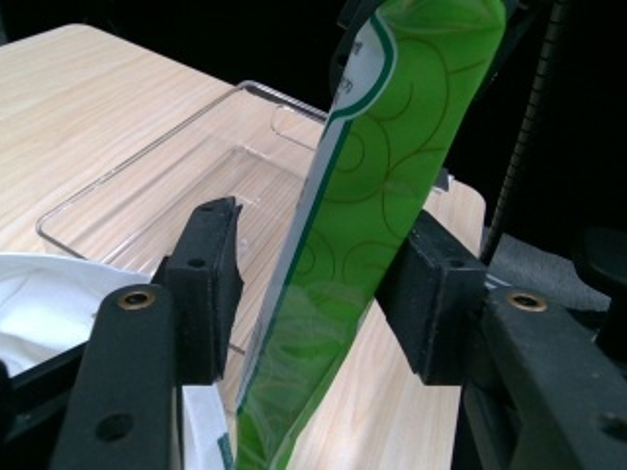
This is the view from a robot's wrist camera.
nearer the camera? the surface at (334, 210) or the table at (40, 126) surface at (334, 210)
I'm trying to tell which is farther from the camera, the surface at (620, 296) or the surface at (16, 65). surface at (16, 65)
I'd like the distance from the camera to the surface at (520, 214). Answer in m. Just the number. 1.264
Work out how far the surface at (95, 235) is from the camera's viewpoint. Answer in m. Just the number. 0.325
